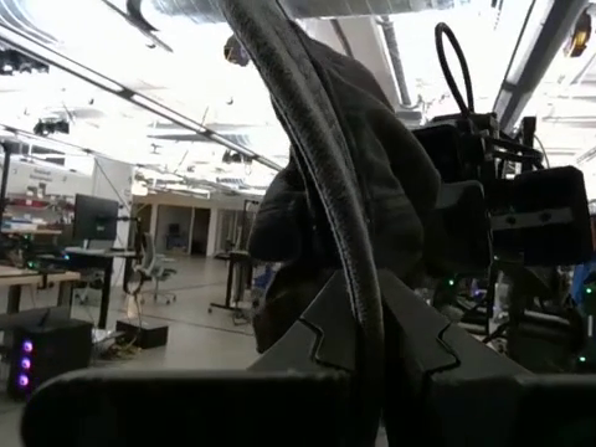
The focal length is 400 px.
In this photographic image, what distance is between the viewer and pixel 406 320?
0.240 ft

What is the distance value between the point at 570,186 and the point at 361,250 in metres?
0.260

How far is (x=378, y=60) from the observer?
3.280 metres

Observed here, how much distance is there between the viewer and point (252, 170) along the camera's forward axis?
5.529 m

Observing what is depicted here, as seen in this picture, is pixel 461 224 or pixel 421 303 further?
pixel 461 224

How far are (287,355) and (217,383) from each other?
28 mm

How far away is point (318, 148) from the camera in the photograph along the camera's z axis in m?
0.072

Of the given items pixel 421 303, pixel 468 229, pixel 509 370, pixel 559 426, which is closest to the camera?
pixel 559 426

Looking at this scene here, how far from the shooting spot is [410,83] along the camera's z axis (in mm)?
3216

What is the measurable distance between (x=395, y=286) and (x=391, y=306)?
0.038ft

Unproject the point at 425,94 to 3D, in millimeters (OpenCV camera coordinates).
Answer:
(1132, -1141, 3501)

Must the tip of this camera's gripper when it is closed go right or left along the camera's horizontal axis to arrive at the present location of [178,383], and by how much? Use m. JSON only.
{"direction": "left", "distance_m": 0.029}

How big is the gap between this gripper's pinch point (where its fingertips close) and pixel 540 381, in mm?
74

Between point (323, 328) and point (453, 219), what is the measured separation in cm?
18.2

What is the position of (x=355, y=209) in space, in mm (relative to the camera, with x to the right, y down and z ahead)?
(11, -3, 74)

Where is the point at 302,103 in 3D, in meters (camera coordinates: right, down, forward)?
(0.001, -0.021, 0.070)

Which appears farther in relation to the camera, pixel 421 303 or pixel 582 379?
pixel 421 303

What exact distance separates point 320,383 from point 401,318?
0.141ft

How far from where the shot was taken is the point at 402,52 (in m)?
2.834

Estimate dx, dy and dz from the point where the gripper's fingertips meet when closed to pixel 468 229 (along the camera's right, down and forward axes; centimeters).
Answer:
(8.2, -1.7, 12.1)

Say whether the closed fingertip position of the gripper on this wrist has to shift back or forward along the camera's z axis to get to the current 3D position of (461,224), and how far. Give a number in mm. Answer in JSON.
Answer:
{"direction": "forward", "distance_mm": 121}

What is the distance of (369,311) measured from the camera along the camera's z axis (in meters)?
0.075

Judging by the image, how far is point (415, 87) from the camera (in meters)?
3.279

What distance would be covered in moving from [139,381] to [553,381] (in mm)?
37

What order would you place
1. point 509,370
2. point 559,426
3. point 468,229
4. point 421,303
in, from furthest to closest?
point 468,229, point 421,303, point 509,370, point 559,426

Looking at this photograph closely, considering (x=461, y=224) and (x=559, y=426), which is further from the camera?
(x=461, y=224)

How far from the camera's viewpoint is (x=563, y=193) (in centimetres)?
26.3
